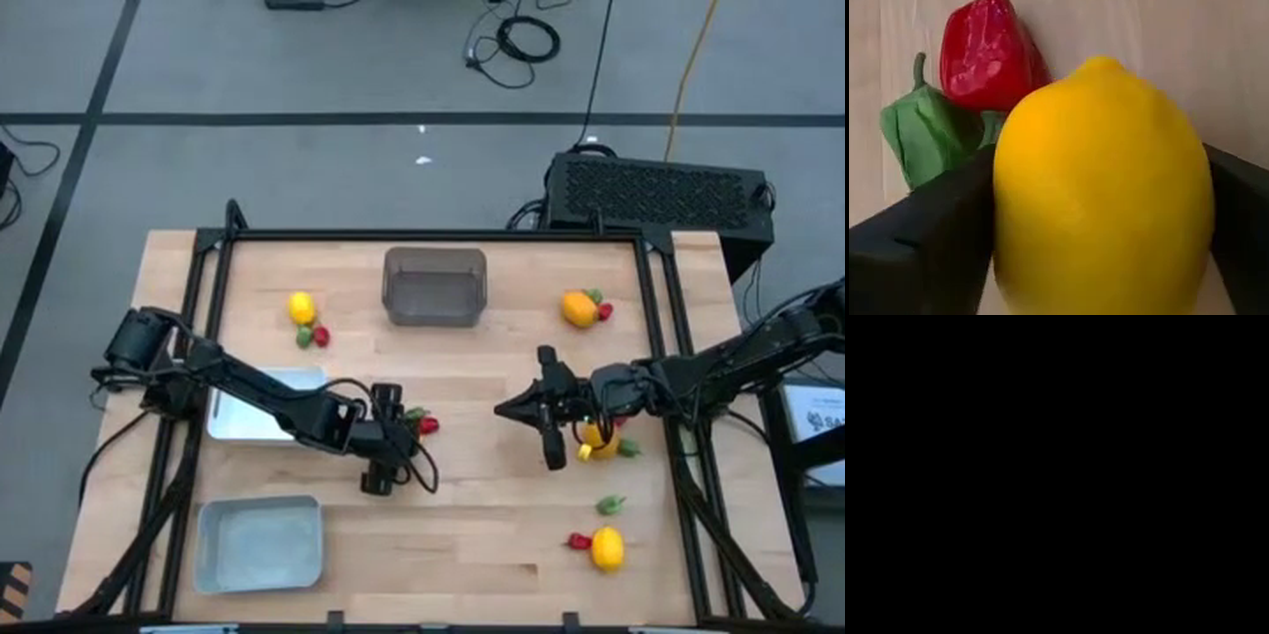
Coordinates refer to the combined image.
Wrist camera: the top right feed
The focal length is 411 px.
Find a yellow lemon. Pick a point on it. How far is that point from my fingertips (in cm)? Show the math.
Where the fingertips would meet: pixel (1097, 170), depth ≈ 11.0 cm
Yellow lemon: pixel (1103, 188), depth ≈ 7.2 cm
Ahead = object depth - fingertip depth = 7.2 - 11.0 = -3.8 cm
Right of the fingertips ≈ -0.2 cm
Down from the fingertips ≈ -0.3 cm
Distance = sqrt(ahead^2 + right^2 + down^2) = sqrt((-3.8)^2 + (-0.2)^2 + (-0.3)^2) = 3.8 cm
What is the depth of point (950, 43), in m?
0.116
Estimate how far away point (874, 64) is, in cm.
14.8
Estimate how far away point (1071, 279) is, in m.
0.071
